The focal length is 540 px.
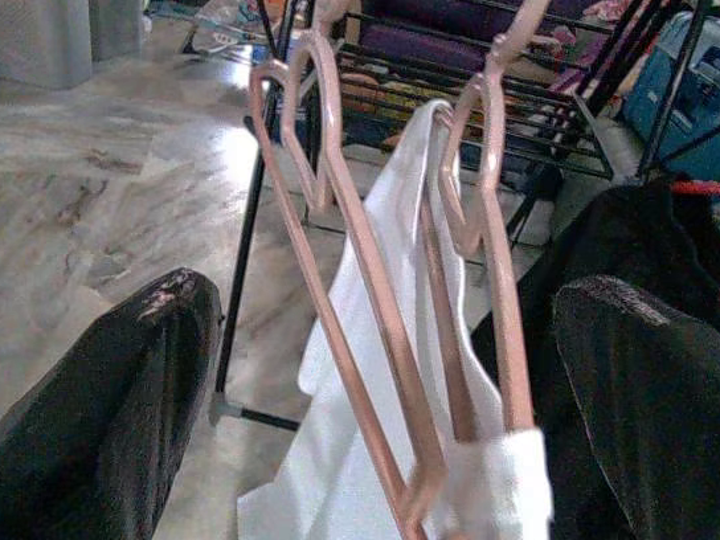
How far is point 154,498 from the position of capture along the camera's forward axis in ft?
0.253

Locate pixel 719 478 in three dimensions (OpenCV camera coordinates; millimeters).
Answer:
(42, 24, 64)

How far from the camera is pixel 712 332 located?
0.078 metres

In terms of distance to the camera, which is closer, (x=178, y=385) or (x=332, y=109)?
(x=178, y=385)

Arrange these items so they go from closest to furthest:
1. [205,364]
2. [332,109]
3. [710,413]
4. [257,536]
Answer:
1. [710,413]
2. [205,364]
3. [332,109]
4. [257,536]

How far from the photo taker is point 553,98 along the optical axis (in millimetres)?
1058

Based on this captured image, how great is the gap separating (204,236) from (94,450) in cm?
134.8

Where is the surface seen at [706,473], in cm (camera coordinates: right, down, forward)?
(4.2, 2.4, 6.6)

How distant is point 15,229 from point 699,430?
1.445m

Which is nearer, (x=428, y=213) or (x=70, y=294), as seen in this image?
(x=428, y=213)

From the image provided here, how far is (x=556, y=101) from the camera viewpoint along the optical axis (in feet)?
3.457

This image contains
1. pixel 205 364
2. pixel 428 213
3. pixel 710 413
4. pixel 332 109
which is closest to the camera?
pixel 710 413

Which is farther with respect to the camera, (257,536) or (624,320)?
(257,536)

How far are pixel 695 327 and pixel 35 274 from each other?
1.295 metres

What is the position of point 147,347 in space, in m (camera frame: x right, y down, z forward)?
(-0.029, 0.010, 0.072)

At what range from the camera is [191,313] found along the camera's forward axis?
86mm

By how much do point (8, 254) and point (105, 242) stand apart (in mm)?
200

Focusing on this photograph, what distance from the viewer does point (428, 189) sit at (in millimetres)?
284

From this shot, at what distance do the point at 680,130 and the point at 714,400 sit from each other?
1197 millimetres

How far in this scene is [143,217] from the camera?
1361 mm

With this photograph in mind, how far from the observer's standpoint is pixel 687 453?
69 millimetres

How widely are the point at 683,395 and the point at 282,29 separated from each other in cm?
80.6

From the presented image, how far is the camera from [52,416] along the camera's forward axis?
0.061m
